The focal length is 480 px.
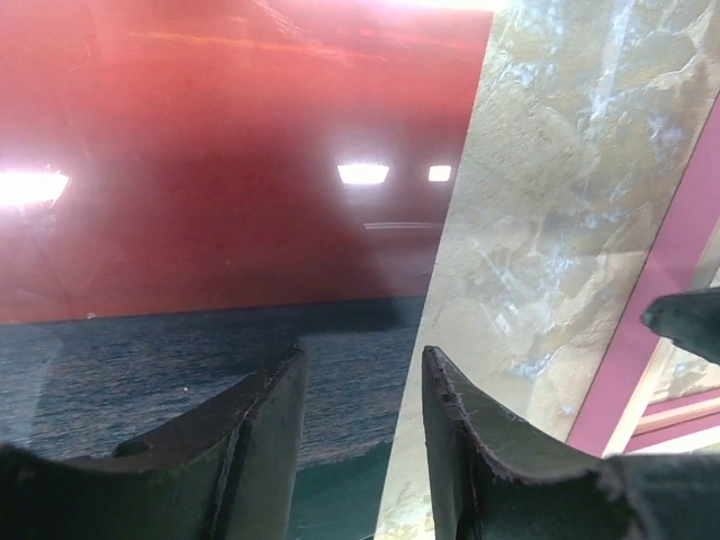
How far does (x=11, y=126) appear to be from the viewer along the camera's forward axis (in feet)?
0.329

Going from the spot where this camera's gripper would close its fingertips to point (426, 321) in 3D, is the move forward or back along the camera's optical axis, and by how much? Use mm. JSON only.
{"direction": "forward", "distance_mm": 19}

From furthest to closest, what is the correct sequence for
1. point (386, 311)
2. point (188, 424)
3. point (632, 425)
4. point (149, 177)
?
point (632, 425)
point (386, 311)
point (149, 177)
point (188, 424)

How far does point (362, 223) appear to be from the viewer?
0.451 feet

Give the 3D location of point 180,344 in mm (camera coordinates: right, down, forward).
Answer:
(-49, 21, 137)

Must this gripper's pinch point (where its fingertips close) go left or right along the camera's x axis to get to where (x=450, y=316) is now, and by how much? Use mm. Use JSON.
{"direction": "right", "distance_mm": 31}

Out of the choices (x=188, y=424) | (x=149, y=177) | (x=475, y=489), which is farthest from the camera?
(x=149, y=177)

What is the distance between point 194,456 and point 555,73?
0.136 meters

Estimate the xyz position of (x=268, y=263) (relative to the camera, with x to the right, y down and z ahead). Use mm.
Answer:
(-25, -2, 134)

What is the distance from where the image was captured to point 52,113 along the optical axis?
0.101 metres

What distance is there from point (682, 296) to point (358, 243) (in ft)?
0.357

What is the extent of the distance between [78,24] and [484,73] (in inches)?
3.75

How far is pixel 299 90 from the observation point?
0.115m

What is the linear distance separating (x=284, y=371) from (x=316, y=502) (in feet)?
0.330

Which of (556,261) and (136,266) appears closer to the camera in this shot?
(136,266)

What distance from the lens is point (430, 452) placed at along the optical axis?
0.370 feet

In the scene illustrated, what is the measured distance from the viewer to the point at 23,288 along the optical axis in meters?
0.116

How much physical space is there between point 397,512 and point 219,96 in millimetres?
190

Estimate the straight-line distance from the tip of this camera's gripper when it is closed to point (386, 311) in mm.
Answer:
16

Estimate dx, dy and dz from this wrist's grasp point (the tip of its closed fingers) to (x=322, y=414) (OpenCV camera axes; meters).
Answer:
(-0.014, 0.025, 0.020)

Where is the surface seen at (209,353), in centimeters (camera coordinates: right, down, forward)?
(-4.3, 2.4, 14.1)

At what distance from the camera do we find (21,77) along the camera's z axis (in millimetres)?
97

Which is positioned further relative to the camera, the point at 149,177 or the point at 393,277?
the point at 393,277

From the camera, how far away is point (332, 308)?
0.486ft

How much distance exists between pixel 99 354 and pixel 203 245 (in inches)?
1.60

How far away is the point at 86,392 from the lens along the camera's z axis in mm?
134

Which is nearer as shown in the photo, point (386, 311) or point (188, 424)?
point (188, 424)
